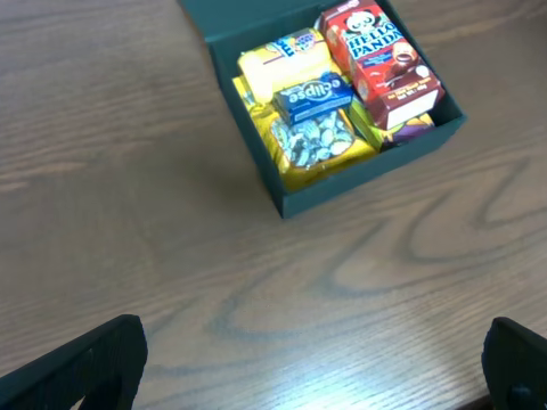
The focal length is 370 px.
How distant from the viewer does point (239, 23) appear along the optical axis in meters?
0.38

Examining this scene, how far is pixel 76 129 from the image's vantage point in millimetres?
441

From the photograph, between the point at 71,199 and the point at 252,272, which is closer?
the point at 252,272

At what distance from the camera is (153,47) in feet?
1.54

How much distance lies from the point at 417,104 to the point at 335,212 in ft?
0.46

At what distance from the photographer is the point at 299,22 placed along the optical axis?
39.6 cm

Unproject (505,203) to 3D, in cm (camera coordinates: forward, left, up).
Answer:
(39.9, -26.7, 0.2)

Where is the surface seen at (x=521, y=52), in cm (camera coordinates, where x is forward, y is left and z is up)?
(45.4, -32.7, 20.2)

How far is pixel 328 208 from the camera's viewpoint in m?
0.40

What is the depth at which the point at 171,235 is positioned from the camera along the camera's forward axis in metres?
0.40

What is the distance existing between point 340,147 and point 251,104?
108 millimetres

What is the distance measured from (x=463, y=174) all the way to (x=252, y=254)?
258mm

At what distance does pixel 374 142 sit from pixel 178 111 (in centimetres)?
22.9

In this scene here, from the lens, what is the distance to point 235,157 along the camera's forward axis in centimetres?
42.5

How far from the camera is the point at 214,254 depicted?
396mm

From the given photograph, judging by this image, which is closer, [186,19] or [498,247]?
[498,247]

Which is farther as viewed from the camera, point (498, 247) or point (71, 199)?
point (71, 199)

